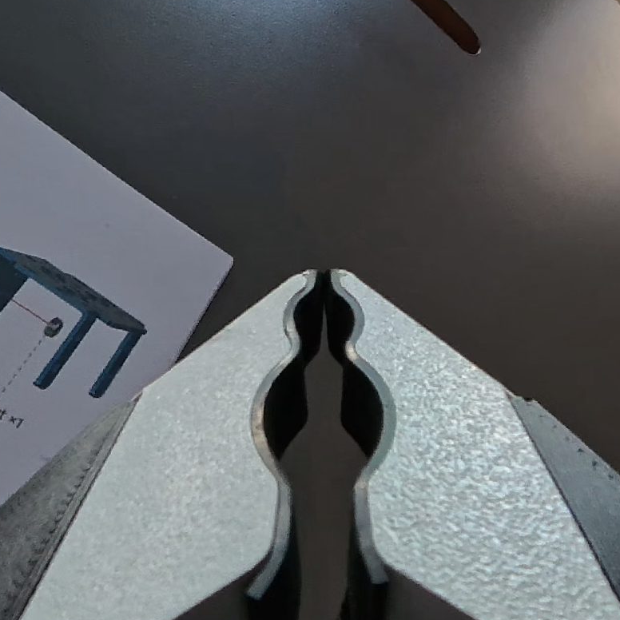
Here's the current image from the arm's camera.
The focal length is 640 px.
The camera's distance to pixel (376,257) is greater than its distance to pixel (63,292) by 6.2 cm.
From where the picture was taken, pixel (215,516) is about 7.7 cm away.
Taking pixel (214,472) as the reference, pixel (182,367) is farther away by 2.0 cm.
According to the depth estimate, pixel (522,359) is 24.7 cm from the camera.
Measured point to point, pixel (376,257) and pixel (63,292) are 10.6 cm apart.
